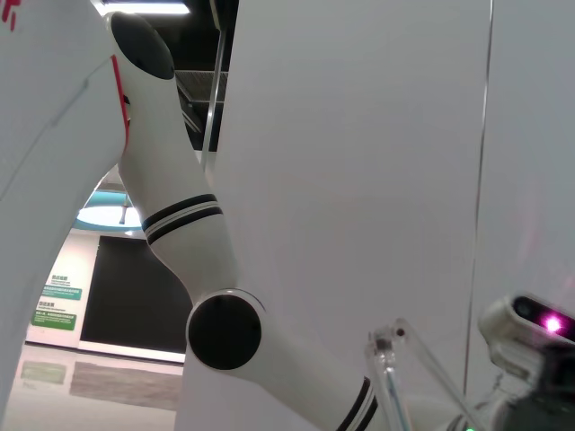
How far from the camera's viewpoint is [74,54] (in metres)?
0.32

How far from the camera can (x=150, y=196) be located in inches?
18.03

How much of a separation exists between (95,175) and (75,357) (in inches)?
177.36

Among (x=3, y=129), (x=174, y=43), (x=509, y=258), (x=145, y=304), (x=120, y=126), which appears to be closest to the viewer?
(x=3, y=129)

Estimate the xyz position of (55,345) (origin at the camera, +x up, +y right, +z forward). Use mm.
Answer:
(-1077, -2005, 4619)

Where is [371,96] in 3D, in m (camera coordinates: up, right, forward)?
(0.167, 0.107, 0.750)

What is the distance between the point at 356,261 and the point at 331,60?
0.941ft

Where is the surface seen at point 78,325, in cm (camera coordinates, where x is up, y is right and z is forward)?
(-91.5, -181.6, 463.3)

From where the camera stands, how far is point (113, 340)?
4546 mm

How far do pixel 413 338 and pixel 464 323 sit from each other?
71mm

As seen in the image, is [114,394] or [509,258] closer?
[509,258]

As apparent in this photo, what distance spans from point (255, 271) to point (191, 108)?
3396mm

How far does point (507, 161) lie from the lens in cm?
70.9

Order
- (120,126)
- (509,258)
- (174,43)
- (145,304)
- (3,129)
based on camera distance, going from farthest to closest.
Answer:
(145,304), (174,43), (509,258), (120,126), (3,129)

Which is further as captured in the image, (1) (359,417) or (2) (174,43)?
(2) (174,43)

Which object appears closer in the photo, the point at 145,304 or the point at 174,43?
the point at 174,43

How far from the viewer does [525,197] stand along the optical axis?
69.9 centimetres

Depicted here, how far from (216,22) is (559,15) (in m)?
2.72

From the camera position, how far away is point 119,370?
4.28 metres

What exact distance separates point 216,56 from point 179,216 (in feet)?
10.39

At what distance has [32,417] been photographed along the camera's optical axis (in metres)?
3.23

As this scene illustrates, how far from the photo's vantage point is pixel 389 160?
28.77 inches

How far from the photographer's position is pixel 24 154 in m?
0.29
